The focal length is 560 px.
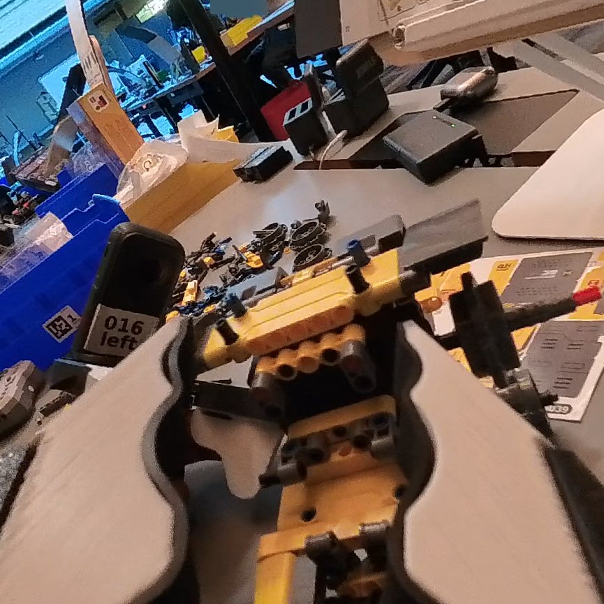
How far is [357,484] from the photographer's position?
0.170 meters

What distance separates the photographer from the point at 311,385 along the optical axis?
0.616 ft

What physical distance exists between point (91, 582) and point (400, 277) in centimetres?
12.3

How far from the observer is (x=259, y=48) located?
4.357 m

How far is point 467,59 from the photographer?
2.475m

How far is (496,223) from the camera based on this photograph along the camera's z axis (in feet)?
1.322

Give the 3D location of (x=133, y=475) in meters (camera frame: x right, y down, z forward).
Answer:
(-0.026, 0.027, 0.083)

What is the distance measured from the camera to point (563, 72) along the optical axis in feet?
1.222

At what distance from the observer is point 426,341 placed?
12.3 cm

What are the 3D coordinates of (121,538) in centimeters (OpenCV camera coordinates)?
(-2.4, 3.2, 7.2)

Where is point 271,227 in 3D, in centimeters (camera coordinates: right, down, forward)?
(-3.1, -7.2, 61.6)

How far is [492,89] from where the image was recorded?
2.070 ft

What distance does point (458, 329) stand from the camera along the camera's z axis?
177 millimetres
